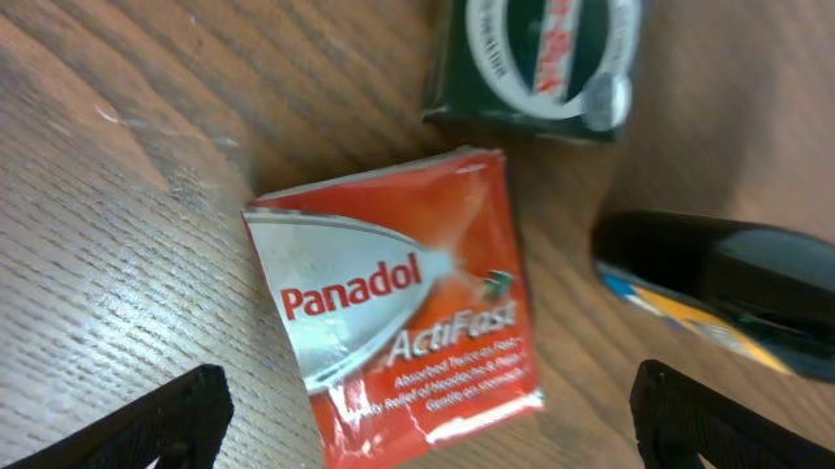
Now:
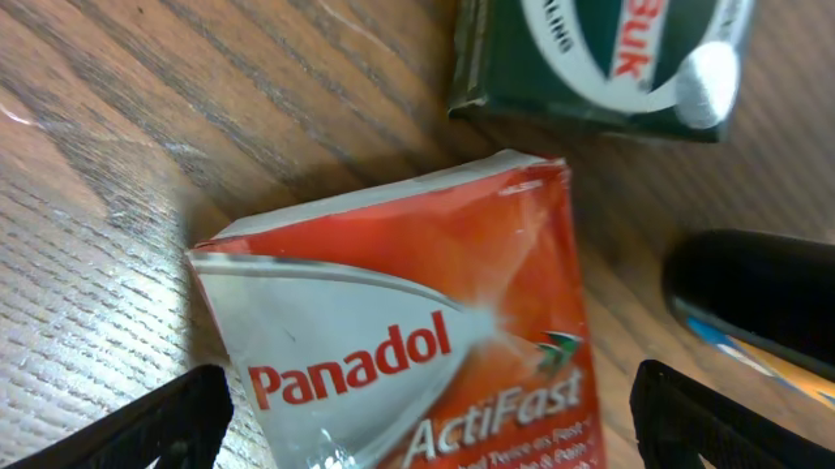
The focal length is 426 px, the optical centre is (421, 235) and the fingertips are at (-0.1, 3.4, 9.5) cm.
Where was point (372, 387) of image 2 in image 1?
[366, 304]
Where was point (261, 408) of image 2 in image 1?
[289, 319]
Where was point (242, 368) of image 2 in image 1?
[276, 291]
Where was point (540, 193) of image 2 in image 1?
[484, 172]
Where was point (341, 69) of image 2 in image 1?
[342, 86]
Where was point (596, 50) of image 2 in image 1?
[524, 75]
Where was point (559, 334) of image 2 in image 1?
[497, 272]
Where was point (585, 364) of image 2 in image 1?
[518, 296]
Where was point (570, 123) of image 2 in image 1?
[509, 126]
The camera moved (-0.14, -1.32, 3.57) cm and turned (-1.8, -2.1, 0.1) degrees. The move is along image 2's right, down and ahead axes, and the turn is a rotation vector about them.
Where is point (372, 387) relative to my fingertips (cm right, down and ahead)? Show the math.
Same point in image 1: (366, 304)
Lens distortion: small
With the camera's turn undone = (366, 304) rotated by (1.8, 2.1, -0.1) degrees = (382, 290)
Shift in y = 290 - 387 = -97 px
Pixels from centre = 290 - 235 = 55 px
Depth = (focal length * move down - pixels from centre * move ahead) / shift = (426 * (-1.32) - 55 * 3.57) / (-97) = (-562.32 - 196.35) / (-97) = -758.67 / (-97) = 7.8 cm
Right of the camera = (x - centre x) * depth / focal length = (372 - 421) * 7.8 / 426 = -0.9 cm
Down from the camera = (y - centre y) * depth / focal length = (387 - 235) * 7.8 / 426 = 2.8 cm
Offset = (right, down, depth) - fingertips = (-0.9, 2.8, 7.8) - (-0.1, 3.4, 9.5) = (-0.8, -0.6, -1.7) cm
If I closed now, would that point be between the fingertips? maybe
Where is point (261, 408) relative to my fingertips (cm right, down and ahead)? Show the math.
Same point in image 1: (289, 319)
Lens distortion: small
With the camera's turn undone = (289, 319) rotated by (1.8, 2.1, -0.1) degrees = (307, 305)
Shift in y = 305 - 408 = -103 px
Pixels from centre = 305 - 235 = 70 px
Depth = (focal length * move down - pixels from centre * move ahead) / shift = (426 * (-1.32) - 70 * 3.57) / (-103) = (-562.32 - 249.9) / (-103) = -812.22 / (-103) = 7.9 cm
Right of the camera = (x - centre x) * depth / focal length = (261 - 421) * 7.9 / 426 = -3.0 cm
Down from the camera = (y - centre y) * depth / focal length = (408 - 235) * 7.9 / 426 = 3.2 cm
Offset = (right, down, depth) - fingertips = (-3.0, 3.2, 7.9) - (-0.1, 3.4, 9.5) = (-2.9, -0.2, -1.6) cm
If I closed now, would that point be between the fingertips? maybe
